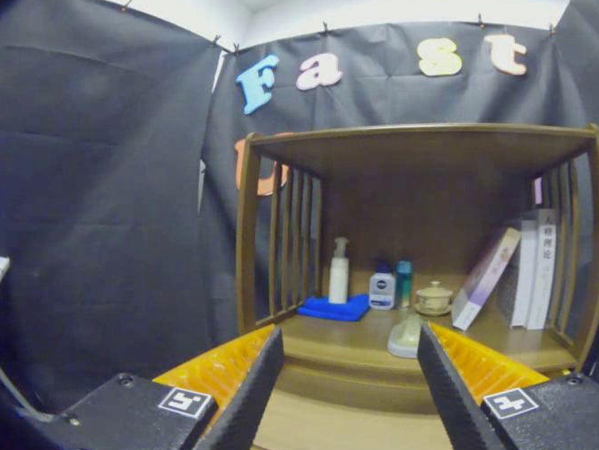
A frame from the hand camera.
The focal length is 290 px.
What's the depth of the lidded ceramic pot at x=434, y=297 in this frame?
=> 55.9 cm.
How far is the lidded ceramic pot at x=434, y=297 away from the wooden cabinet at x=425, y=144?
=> 37.8 cm.
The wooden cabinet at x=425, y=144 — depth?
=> 40.0 cm.
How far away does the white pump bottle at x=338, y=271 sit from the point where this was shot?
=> 69.6 cm.
